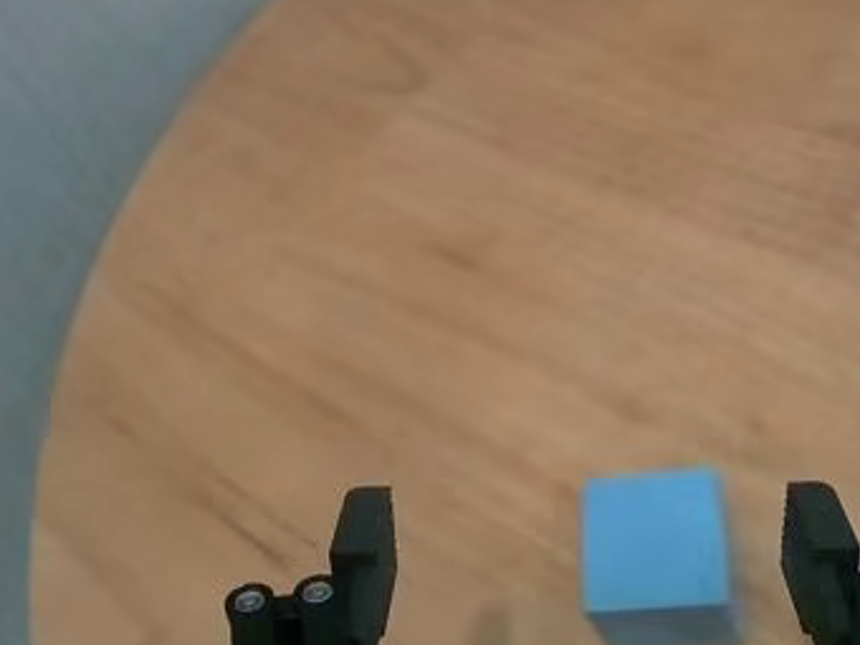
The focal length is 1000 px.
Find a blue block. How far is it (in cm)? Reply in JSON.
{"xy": [656, 562], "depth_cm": 20.5}
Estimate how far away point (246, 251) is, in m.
0.345
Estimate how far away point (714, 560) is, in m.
0.203
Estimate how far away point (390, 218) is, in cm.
33.6
